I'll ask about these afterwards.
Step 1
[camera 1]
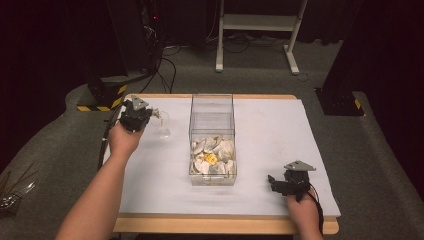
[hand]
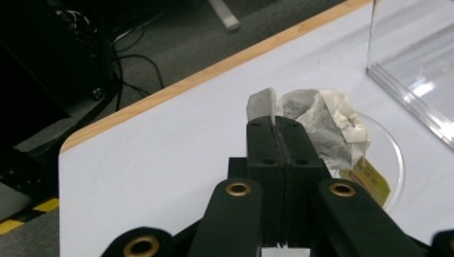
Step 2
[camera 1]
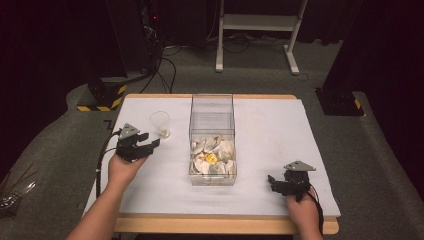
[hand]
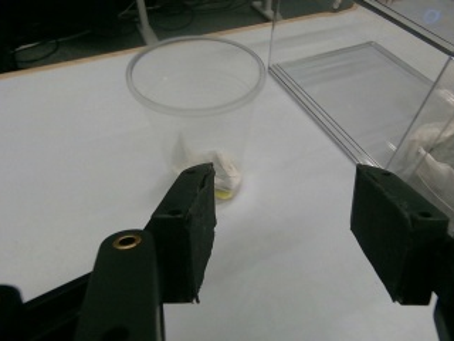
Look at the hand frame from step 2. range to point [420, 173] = 19.7 centimetres
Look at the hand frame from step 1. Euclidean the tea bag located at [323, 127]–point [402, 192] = 13.5 centimetres
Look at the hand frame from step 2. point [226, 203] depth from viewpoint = 22.0 centimetres
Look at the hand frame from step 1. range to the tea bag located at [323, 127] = 12.0 centimetres
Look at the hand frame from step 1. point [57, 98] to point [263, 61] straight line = 127.8 centimetres
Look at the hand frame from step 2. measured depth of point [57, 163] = 24.4 centimetres
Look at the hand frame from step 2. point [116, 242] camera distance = 7.1 centimetres
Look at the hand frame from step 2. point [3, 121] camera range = 27.5 centimetres
